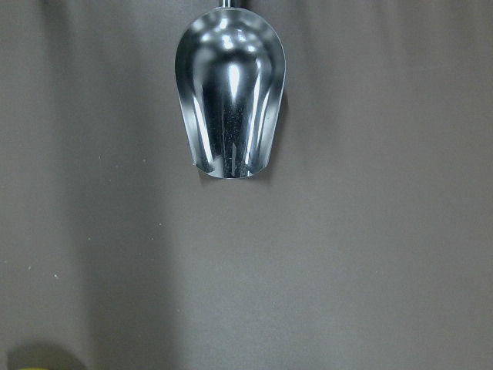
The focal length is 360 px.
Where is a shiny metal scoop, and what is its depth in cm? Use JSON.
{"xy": [229, 63], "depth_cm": 30.6}
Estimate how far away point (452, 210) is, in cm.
35.3
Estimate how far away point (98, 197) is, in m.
0.346
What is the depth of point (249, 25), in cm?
29.8
